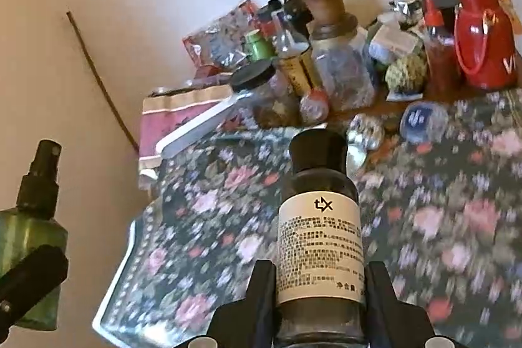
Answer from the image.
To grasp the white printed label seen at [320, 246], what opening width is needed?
Probably around 0.026m.
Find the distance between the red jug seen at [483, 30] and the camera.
The camera is 0.535m from the red jug seen at [483, 30].
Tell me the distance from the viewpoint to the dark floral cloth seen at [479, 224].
0.435m.
